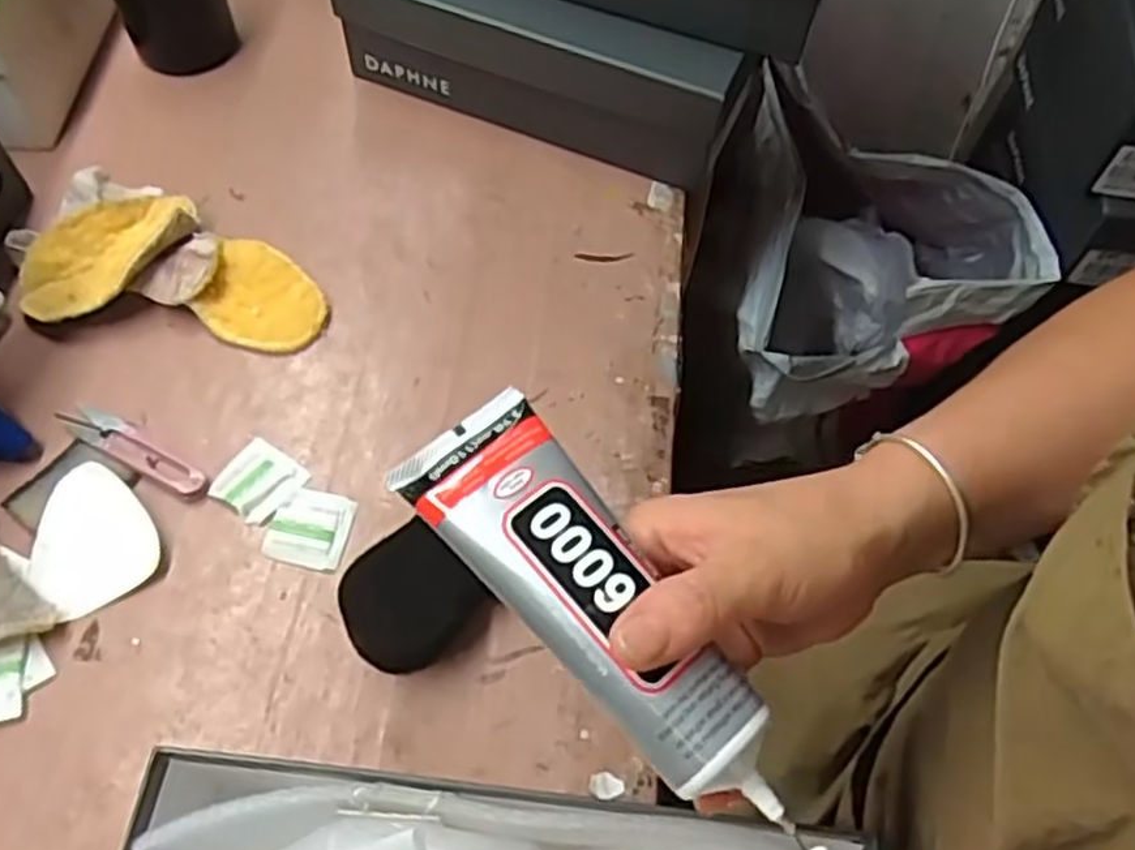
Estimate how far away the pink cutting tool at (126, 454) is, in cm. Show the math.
Edge pixels: (58, 411), (204, 495)
Real size parallel to the image plane: about 9.9 cm
Apparent size = sqrt((204 - 58)^2 + (495 - 411)^2) = 168 px
Focal length: about 910 px
Distance from the camera = focal length * real size / apparent size = 910 * 9.9 / 168 = 53.6 cm
